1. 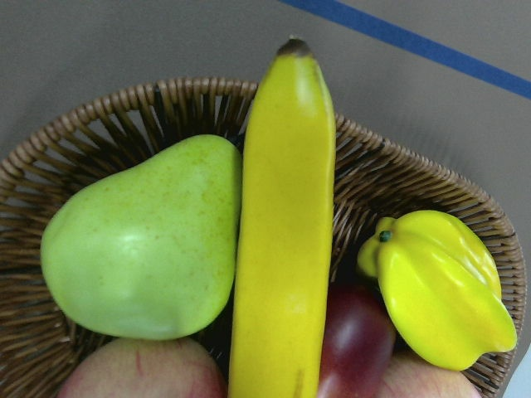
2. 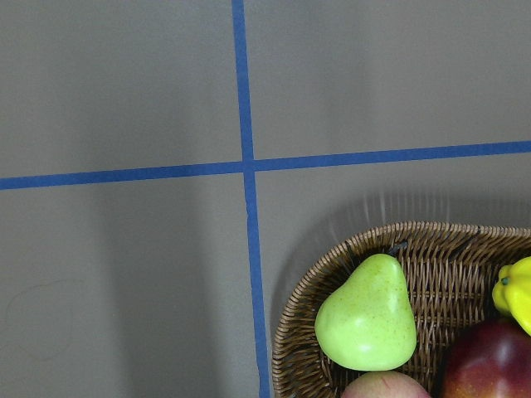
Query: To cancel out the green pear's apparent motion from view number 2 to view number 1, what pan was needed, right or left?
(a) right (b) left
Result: (b)
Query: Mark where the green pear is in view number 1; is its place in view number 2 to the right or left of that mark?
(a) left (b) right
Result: (b)
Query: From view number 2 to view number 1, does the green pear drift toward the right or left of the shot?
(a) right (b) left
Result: (b)
